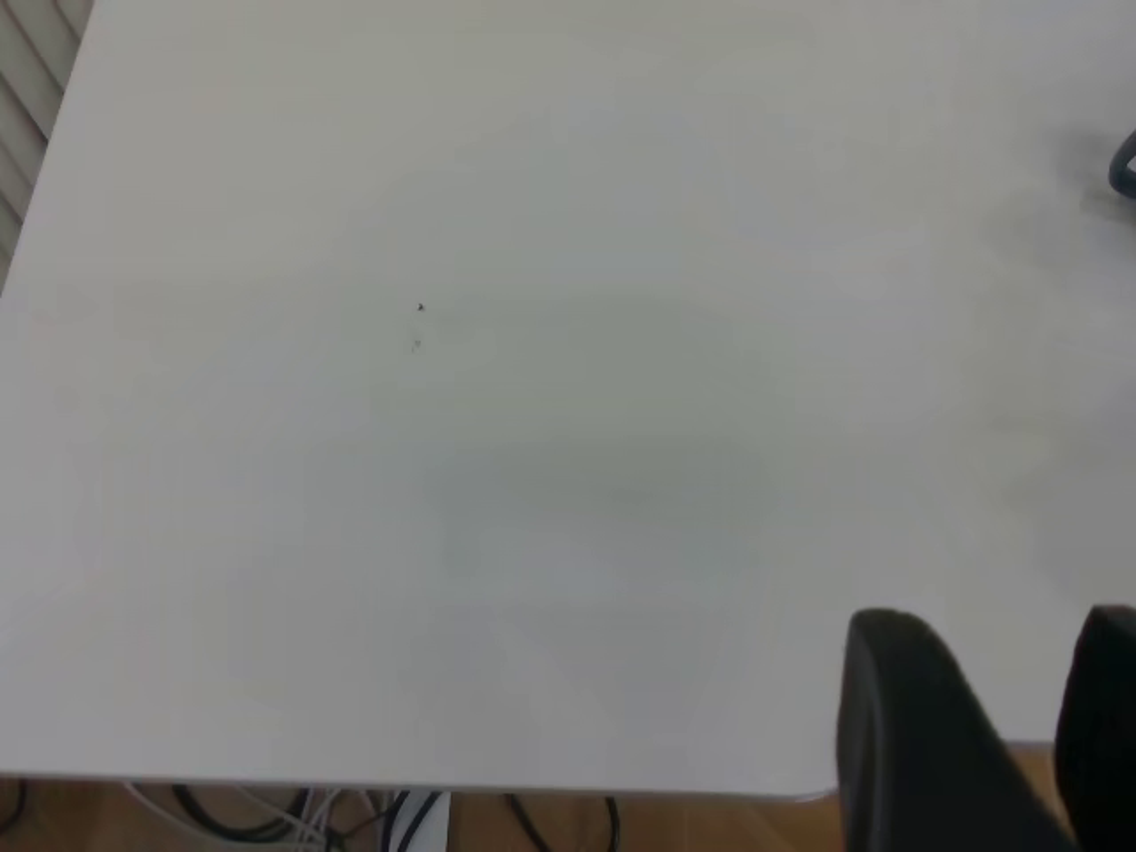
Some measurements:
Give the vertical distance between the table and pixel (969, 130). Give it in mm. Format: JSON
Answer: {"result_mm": 0}
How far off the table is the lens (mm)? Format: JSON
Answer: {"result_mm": 451}
